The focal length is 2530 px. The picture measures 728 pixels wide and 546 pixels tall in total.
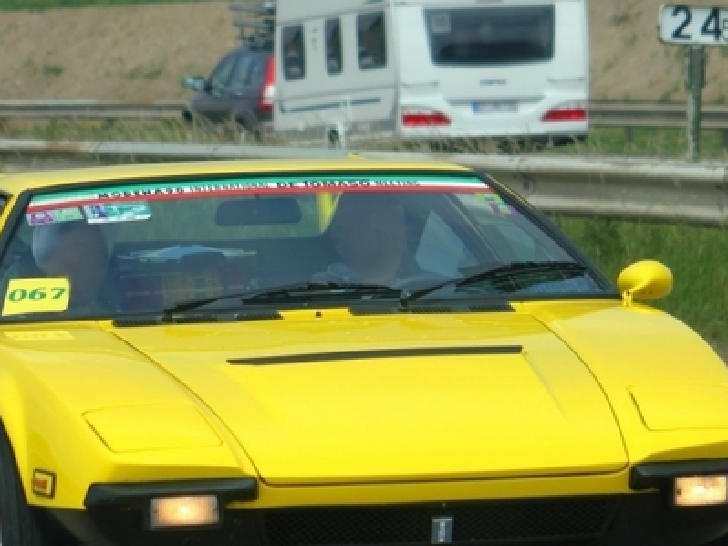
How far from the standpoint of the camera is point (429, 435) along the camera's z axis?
5.43 meters

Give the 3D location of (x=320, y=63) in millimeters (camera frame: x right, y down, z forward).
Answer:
(-512, -2449, 29624)

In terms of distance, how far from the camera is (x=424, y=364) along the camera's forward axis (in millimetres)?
5770

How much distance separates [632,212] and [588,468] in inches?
340

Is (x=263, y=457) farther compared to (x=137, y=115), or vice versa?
(x=137, y=115)

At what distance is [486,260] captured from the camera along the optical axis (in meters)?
6.89

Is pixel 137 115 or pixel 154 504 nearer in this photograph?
pixel 154 504

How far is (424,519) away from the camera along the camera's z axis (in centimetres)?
537

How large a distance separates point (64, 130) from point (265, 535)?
23208 millimetres

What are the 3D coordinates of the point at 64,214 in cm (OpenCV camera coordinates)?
(-78, -15, 658)

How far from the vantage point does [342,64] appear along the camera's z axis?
29.0m

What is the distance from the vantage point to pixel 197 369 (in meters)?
5.68

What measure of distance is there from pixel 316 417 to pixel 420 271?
133 centimetres

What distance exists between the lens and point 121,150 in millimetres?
19049

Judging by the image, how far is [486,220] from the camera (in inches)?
281

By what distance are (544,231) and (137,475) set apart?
6.32ft

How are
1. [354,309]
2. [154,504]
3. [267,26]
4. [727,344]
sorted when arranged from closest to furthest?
1. [154,504]
2. [354,309]
3. [727,344]
4. [267,26]

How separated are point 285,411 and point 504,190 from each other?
1712mm

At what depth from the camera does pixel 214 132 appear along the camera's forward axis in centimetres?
2268

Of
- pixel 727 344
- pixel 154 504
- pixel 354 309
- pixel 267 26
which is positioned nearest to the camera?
pixel 154 504

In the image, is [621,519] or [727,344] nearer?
[621,519]

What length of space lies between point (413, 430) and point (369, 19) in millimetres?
23410

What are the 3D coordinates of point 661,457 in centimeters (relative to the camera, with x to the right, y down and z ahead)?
(64, 40, 549)
